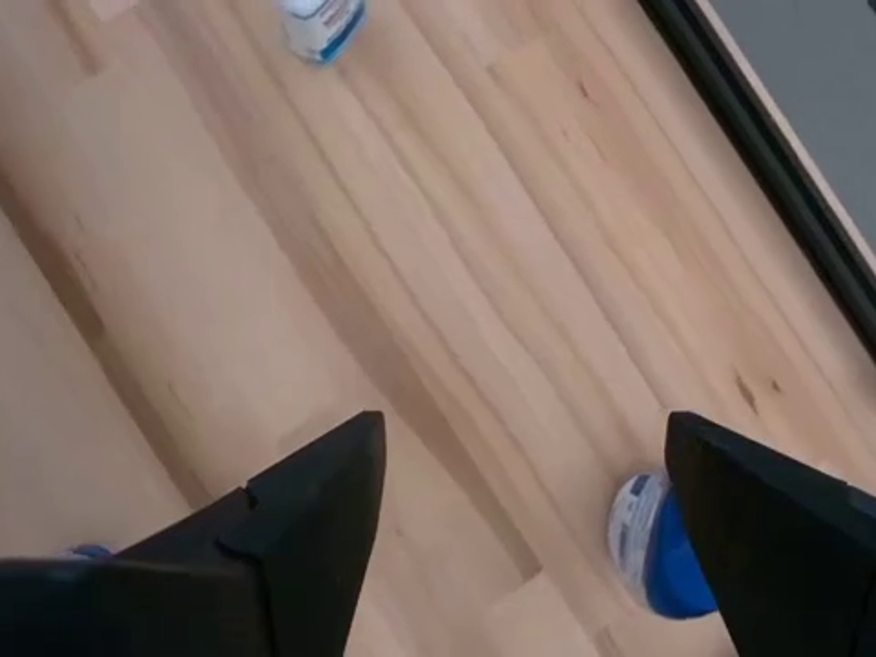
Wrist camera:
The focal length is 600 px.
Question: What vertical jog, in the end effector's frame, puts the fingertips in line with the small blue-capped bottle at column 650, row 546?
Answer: 14.5 cm down

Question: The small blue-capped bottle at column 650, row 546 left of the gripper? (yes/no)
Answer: no

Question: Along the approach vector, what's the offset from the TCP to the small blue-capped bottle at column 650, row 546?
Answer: approximately 14.0 cm

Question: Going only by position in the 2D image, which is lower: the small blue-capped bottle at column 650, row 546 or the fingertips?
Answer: the small blue-capped bottle at column 650, row 546

